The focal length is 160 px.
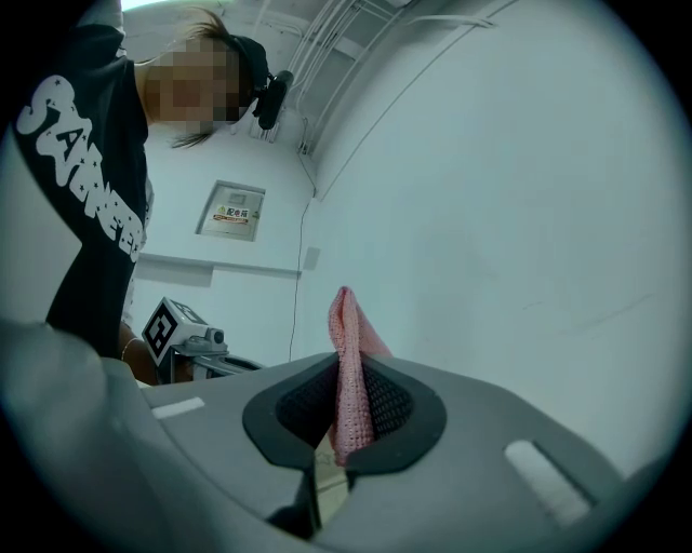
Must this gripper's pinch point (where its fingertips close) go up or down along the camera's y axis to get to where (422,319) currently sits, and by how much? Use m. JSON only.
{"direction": "down", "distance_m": 0.087}

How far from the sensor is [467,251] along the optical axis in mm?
369

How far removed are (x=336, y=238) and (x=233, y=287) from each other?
0.824m

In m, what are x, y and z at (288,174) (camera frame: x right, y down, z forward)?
(-0.636, -1.043, 1.506)

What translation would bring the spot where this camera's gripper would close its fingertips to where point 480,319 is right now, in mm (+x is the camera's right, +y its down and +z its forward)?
(323, 57, 216)

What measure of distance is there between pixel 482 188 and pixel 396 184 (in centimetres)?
36.3

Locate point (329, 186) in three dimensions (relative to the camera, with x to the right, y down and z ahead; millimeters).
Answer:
(-164, -738, 1279)

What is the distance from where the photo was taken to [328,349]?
36.04 inches

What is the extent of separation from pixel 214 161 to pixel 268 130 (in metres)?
0.710

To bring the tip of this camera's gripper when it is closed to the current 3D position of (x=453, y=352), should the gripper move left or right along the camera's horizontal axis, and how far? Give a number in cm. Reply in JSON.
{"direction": "right", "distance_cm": 28.6}

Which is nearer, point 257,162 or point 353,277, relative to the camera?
point 353,277

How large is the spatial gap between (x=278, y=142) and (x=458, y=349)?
2.414 meters

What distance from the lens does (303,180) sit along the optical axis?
157.2 centimetres

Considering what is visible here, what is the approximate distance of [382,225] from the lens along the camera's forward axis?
679mm

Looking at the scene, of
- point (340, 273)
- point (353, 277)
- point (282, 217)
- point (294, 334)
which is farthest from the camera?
point (282, 217)

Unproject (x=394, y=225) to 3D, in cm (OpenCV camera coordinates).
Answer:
(17.8, -19.0, 61.5)

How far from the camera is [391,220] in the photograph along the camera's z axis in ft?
2.069

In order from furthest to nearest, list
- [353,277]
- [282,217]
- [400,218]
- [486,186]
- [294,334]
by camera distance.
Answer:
1. [282,217]
2. [294,334]
3. [353,277]
4. [400,218]
5. [486,186]

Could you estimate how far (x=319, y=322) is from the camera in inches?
41.45

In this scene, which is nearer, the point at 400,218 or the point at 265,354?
the point at 400,218

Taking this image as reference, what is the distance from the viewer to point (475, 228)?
0.352 m

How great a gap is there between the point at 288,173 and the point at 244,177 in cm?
45.2

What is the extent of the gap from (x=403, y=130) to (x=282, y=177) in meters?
1.310

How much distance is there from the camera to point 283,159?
154.3cm

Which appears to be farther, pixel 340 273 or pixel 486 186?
pixel 340 273

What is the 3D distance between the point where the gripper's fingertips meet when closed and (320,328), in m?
0.988

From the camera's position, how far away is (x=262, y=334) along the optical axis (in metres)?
1.057
